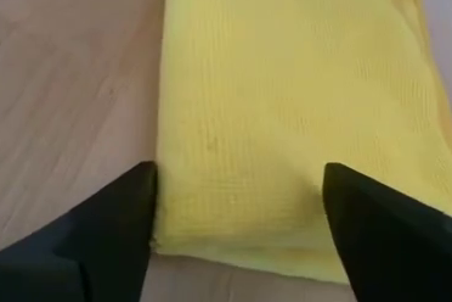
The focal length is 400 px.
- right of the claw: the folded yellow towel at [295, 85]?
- Yes
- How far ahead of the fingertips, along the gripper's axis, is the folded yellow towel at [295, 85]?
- Roughly 4.3cm
